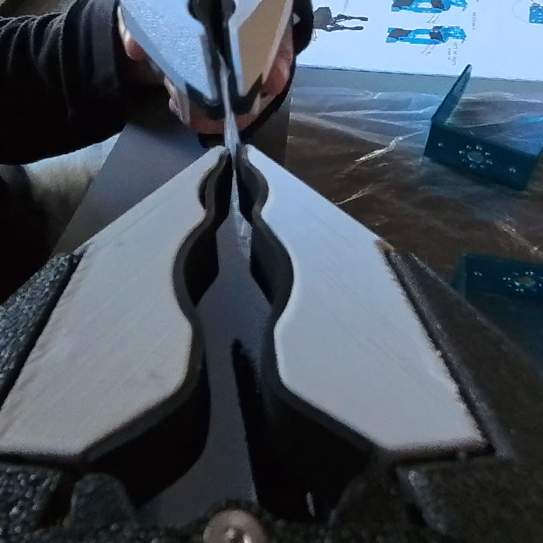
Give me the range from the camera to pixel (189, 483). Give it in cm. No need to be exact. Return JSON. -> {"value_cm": 22}
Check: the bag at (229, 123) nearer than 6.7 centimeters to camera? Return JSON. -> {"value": false}
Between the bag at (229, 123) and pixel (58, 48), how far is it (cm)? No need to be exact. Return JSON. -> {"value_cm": 27}
